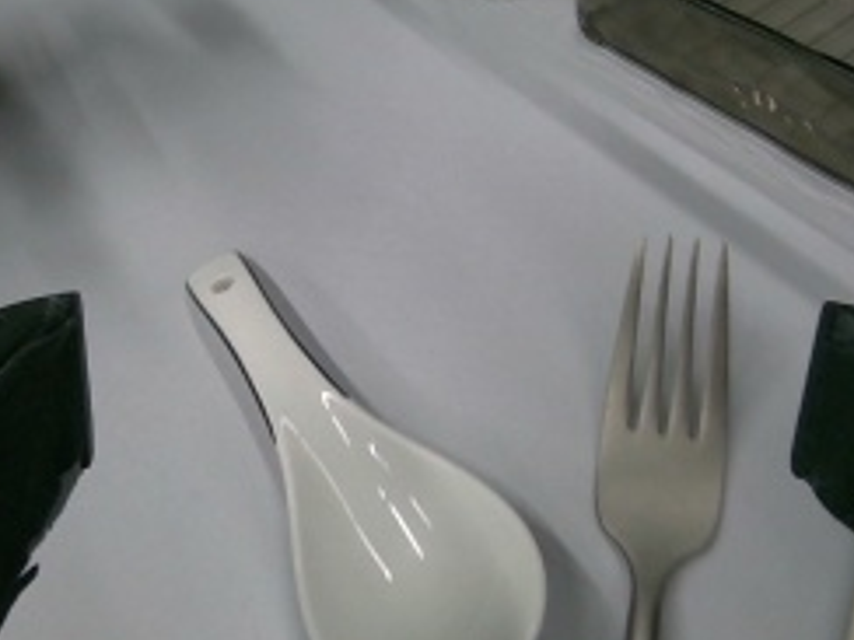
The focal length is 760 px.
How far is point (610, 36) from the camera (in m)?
0.227
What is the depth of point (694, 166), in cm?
19.7
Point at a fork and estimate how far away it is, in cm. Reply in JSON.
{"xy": [659, 466], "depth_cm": 15.1}
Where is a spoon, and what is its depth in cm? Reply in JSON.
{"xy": [418, 564], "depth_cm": 14.0}
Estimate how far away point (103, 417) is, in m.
0.195
